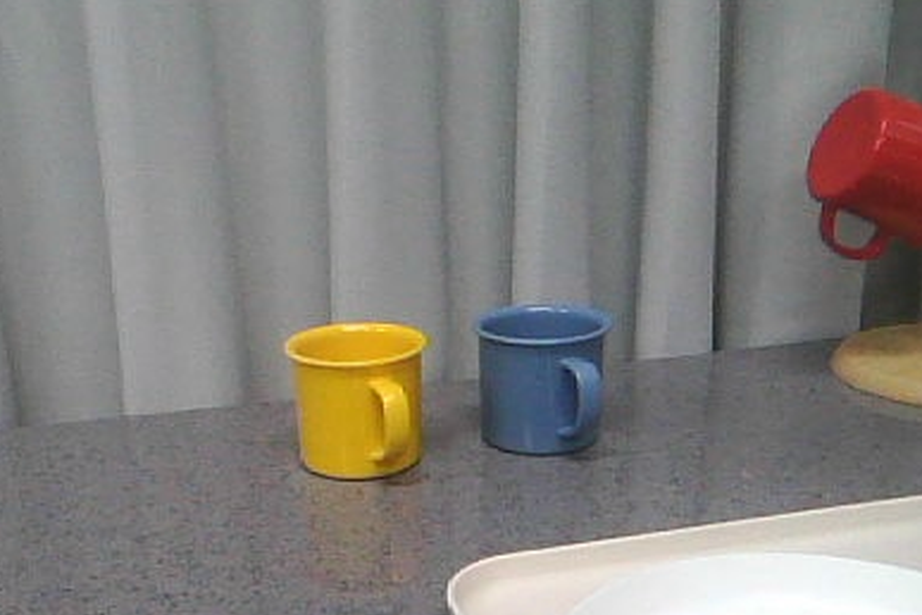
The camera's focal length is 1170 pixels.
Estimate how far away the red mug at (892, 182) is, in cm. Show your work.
Actual span ~ 9.0 cm
Endpoints: (870, 259), (916, 103)
Apparent span = sqrt((916 - 870)**2 + (259 - 103)**2) = 163 px
Depth = focal length * actual span / apparent span = 1170 * 9.0 / 163 = 64.6 cm
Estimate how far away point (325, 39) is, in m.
0.702
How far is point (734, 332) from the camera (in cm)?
83.1
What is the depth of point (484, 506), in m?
0.595
